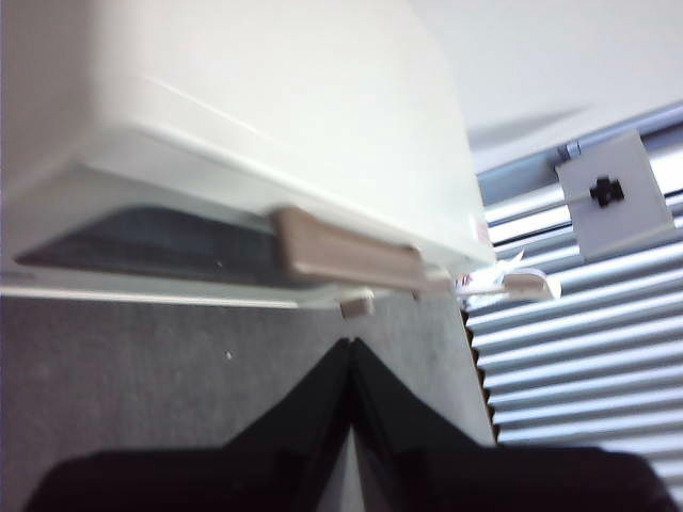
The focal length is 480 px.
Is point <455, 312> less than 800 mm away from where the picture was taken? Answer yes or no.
No.
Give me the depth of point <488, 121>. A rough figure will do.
1116 mm.
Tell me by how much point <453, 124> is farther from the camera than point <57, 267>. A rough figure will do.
194 mm.
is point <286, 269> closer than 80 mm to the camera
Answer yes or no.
No.
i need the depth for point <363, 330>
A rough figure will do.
614 mm.
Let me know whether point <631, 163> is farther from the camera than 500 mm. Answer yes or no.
Yes.
